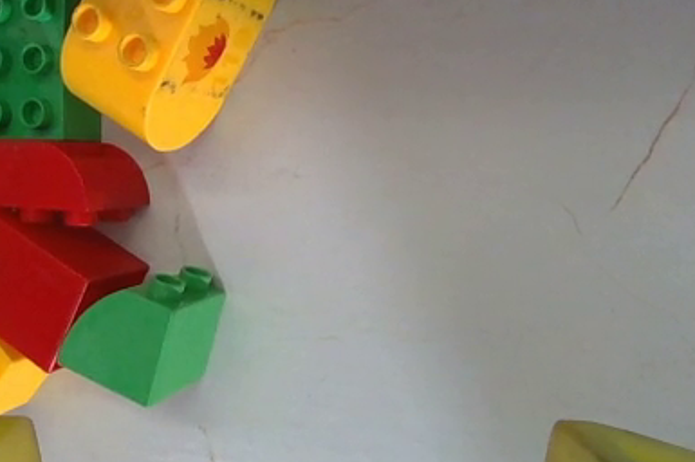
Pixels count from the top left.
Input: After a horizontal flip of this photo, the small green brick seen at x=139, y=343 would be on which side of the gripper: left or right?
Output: Right.
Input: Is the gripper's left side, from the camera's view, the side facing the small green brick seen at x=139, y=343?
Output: Yes.
